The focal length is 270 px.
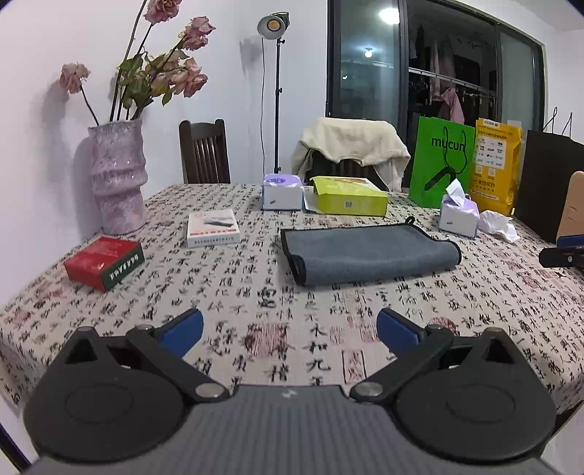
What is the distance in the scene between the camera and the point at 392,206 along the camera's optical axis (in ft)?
2.38

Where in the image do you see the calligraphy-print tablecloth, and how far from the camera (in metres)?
(256, 311), 0.322 metres

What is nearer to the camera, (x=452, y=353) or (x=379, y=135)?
(x=452, y=353)

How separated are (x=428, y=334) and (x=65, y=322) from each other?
39.9 cm

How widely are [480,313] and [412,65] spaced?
3.47m

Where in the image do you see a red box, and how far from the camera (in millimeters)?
(104, 263), 336 millimeters

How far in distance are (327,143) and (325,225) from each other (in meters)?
1.05

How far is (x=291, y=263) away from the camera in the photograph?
0.42 meters

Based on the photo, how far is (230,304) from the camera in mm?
330

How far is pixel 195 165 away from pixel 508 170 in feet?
3.71

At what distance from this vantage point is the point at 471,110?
249.9cm

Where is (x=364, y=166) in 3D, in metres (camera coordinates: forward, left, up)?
(1.520, -0.434, 0.457)

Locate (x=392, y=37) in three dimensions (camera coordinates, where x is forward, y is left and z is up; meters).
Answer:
(1.692, -0.863, 1.736)

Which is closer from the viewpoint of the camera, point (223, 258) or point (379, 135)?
point (223, 258)

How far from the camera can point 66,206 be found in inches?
16.69

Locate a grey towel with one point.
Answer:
(369, 254)

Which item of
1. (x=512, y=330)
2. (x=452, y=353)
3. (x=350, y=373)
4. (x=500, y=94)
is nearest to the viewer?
(x=452, y=353)

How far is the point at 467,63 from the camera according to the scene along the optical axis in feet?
7.89

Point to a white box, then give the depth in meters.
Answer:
(214, 228), 0.491 meters

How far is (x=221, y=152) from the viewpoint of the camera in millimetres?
1285

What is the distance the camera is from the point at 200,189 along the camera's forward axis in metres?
0.85
